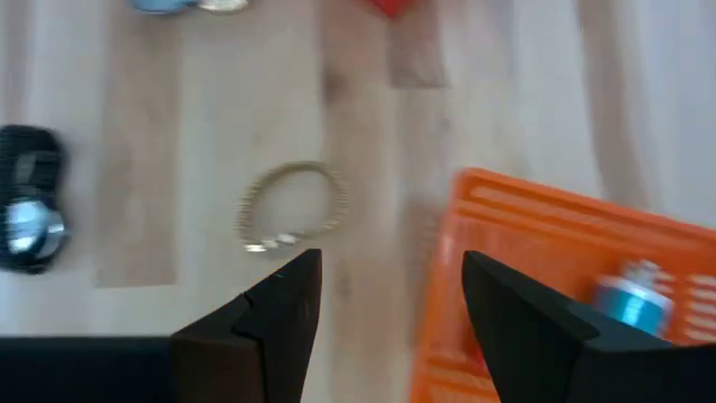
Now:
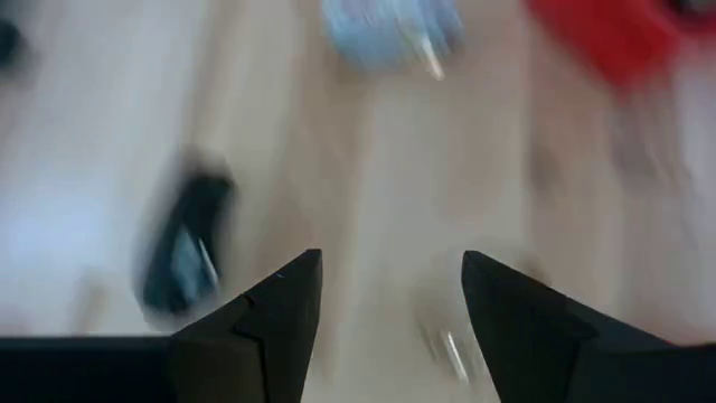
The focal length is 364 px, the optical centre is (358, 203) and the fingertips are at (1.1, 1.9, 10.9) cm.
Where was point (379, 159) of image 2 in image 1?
[195, 101]
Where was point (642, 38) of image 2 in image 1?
out of view
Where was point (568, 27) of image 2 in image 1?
out of view
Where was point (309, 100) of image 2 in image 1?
[122, 58]
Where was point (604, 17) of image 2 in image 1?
out of view
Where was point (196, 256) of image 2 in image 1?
[37, 216]
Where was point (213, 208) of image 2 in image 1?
[51, 168]
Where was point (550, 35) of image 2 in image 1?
out of view
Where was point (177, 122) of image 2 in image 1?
out of view
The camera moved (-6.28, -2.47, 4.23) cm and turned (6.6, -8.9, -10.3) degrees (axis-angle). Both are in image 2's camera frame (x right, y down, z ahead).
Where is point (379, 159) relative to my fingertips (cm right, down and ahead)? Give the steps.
Match in image 1: (195, 101)
Lens distortion: small
Corrected for the turn = (195, 101) rotated by (-6.6, 8.9, 10.3) degrees = (277, 128)
Disparity in x = 277 - 379 = -102 px
Pixels from centre = 277 - 358 = -81 px
Depth = (focal length · move right - pixels from centre · move ahead) / disparity = (364 · (-6.28) - (-81) · 4.23) / (-102) = (-2285.92 - (-342.63)) / (-102) = -1943.29 / (-102) = 19.1 cm
Right of the camera = (x - centre x) · depth / focal length = (379 - 358) · 19.1 / 364 = 1.1 cm
Down from the camera = (y - centre y) · depth / focal length = (159 - 203) · 19.1 / 364 = -2.3 cm
From the fingertips = (right, down, depth) - fingertips = (1.1, -2.3, 19.1) - (1.1, 1.9, 10.9) = (0.0, -4.2, 8.2) cm
Would the fingertips close on that exact spot? no
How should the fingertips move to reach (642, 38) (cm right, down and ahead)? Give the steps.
Match in image 1: out of view, so can't triangulate
Depth by eye ≈ 16.9 cm
Right of the camera ≈ 13.3 cm
Down from the camera ≈ -7.8 cm
From the fingertips = (right, down, depth) - fingertips = (13.3, -7.8, 16.9) - (1.1, 1.9, 10.9) = (12.2, -9.7, 6.0) cm
Would the fingertips close on that exact spot? no
